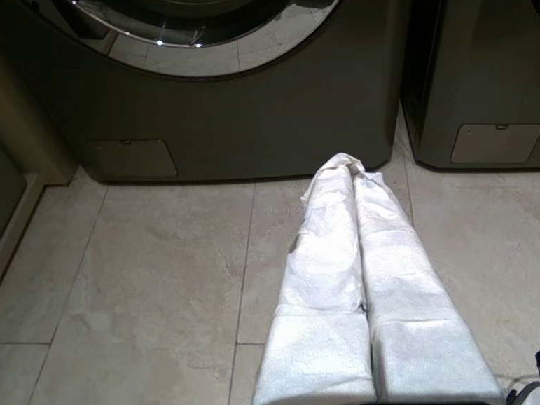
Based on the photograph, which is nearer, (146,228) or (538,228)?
(538,228)

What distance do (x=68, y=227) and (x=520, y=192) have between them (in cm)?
98.5

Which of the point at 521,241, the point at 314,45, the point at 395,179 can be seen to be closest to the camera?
the point at 314,45

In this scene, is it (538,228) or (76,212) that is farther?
(76,212)

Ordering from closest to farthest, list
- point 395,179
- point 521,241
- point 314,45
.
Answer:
point 314,45 < point 521,241 < point 395,179

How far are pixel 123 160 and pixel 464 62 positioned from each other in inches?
27.92

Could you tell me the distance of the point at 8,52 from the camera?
80.7 centimetres

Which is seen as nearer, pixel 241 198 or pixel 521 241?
pixel 521 241

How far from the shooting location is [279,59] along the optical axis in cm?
76.4

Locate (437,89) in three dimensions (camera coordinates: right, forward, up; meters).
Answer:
(0.314, 0.826, 0.212)

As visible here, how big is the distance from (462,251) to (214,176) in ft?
1.800

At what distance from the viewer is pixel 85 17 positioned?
72.8 cm

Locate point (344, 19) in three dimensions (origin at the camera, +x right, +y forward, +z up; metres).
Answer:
(0.119, 0.713, 0.289)

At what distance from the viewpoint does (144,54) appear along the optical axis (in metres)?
0.770

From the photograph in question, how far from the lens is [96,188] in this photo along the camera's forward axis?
1.099m

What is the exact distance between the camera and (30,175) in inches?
41.63

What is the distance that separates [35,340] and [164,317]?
0.802 ft

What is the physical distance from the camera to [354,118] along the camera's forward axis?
879 mm

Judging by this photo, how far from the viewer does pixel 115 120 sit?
908 mm

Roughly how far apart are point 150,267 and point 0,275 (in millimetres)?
306

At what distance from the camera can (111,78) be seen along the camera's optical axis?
0.825 m

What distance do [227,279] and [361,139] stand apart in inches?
15.42

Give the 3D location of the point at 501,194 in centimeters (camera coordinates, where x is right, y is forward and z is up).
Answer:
(49.8, 93.2, 1.7)
